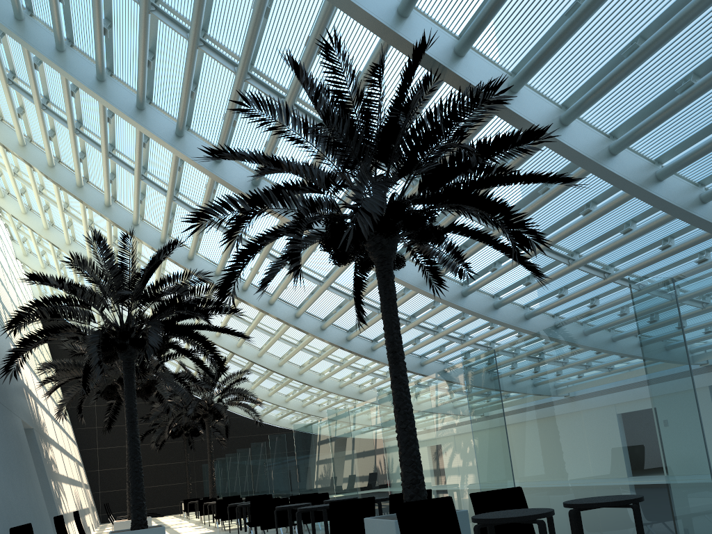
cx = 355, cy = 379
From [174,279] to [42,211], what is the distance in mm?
12611

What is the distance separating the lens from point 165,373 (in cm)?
1673

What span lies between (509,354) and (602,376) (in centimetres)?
161

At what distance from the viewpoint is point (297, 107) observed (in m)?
11.2

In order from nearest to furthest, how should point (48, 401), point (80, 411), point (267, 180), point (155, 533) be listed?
point (155, 533) < point (267, 180) < point (80, 411) < point (48, 401)

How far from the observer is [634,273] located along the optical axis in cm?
1343

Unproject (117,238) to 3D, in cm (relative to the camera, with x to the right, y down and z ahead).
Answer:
(-851, -503, 2161)

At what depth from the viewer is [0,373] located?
1210 centimetres

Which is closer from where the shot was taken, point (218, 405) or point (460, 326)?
point (460, 326)

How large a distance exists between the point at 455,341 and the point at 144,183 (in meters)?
10.1

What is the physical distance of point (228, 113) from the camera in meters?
11.9

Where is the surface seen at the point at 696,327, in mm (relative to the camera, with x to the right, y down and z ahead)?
(2931, -454, 5220)

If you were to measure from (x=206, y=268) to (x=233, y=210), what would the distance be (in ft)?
39.9

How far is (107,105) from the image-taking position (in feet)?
43.0

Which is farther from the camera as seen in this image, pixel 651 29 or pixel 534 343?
pixel 651 29

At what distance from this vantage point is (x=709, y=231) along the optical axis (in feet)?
33.6

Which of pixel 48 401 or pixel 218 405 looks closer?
pixel 48 401

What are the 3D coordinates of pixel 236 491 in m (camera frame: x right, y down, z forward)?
(-5.11, 4.78, 26.00)

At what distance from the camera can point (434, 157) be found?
7.29 metres

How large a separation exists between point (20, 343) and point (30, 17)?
7.08 metres

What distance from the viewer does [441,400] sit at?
939 cm

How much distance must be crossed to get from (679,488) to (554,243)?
8102 millimetres

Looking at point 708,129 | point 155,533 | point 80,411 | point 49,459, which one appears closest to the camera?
point 708,129
